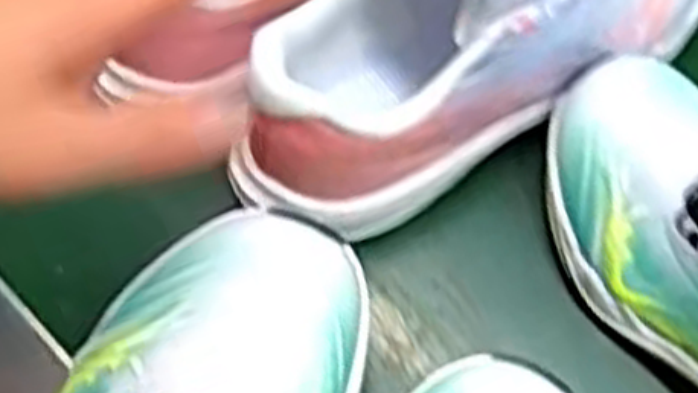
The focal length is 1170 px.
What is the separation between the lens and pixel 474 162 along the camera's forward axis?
0.50m

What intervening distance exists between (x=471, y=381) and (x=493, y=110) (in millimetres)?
120

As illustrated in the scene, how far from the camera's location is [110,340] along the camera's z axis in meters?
0.43

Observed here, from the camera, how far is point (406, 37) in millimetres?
517

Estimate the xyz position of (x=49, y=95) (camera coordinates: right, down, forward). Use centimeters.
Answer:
(-7.3, -2.5, 29.1)

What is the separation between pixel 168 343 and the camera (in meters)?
0.41

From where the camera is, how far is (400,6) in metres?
0.50

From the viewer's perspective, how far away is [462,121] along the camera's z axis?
0.47m

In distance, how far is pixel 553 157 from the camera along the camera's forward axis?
486mm

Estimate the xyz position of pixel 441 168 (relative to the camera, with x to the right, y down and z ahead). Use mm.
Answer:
(39, -12, 488)

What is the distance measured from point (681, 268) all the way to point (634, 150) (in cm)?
5.1

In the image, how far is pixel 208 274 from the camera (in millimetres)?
424

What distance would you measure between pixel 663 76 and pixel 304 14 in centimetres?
14.8

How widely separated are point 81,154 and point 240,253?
13.5 centimetres

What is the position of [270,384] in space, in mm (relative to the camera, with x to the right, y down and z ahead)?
(-26, 63, 396)

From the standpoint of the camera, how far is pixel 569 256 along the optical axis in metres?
0.48

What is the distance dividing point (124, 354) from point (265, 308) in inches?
2.09
